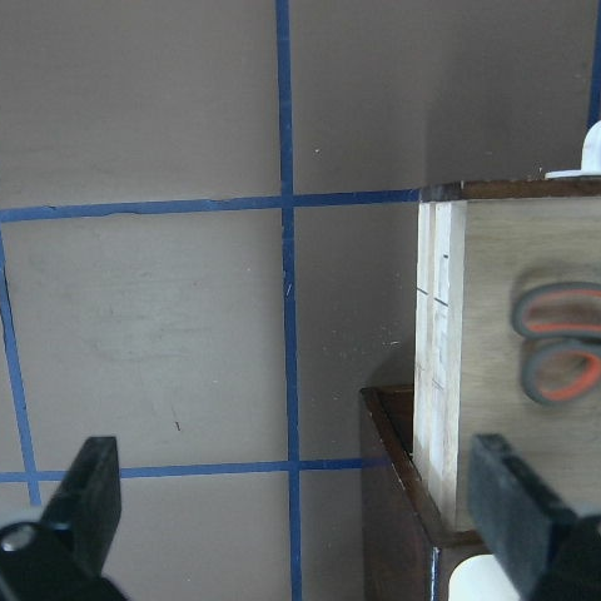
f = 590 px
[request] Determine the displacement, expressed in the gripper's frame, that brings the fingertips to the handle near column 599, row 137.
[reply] Right by 17.3 centimetres, up by 9.2 centimetres and forward by 18.4 centimetres
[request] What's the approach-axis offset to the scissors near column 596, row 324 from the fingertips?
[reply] About 21.2 centimetres
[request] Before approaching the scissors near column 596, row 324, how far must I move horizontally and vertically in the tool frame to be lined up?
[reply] Right by 20.0 centimetres and down by 2.1 centimetres
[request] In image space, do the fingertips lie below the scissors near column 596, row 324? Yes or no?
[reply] Yes
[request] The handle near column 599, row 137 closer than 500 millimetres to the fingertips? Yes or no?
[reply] Yes
